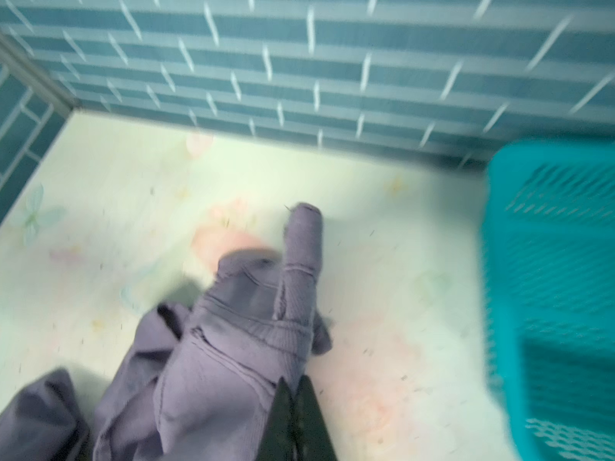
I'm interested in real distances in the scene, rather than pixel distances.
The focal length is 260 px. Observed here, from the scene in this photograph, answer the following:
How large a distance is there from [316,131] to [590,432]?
1.494ft

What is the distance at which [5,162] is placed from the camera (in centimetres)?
43.7

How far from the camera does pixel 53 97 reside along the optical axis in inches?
18.98

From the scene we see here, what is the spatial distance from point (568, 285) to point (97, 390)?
0.60 meters

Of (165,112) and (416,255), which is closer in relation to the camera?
(416,255)

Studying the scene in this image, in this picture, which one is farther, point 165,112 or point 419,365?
point 165,112

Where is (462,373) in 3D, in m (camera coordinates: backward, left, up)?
(-0.296, -0.172, -0.150)

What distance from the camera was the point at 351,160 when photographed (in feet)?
1.35

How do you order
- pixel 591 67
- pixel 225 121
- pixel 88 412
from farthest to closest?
pixel 225 121 → pixel 88 412 → pixel 591 67

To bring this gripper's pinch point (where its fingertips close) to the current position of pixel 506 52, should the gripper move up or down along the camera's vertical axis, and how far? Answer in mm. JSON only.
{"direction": "up", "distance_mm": 208}

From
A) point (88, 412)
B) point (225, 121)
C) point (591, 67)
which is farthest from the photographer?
point (225, 121)

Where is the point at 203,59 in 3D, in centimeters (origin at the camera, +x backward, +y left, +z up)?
(-37.4, 15.3, 23.3)

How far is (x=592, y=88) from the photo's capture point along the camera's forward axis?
0.27m

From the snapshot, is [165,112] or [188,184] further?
[165,112]

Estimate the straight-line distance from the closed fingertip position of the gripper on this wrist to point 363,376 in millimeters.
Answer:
247

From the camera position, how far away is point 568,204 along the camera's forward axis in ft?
1.07

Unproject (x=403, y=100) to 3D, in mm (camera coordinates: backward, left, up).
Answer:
(-335, -117, 150)

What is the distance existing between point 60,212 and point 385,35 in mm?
567

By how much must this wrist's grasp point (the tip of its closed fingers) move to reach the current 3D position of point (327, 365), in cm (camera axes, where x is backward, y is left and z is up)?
(-21.7, -3.1, -10.0)

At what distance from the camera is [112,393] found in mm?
265

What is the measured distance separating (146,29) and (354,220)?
386 millimetres

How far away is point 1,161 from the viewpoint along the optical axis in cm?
43.2

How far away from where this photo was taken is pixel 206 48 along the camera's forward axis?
358 millimetres

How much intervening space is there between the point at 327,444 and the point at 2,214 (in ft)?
2.30

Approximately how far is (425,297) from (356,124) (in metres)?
0.24

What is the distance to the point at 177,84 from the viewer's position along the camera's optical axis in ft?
1.39

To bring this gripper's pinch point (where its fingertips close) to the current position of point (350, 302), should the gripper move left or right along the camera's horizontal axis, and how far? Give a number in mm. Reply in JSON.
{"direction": "right", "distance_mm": 62}
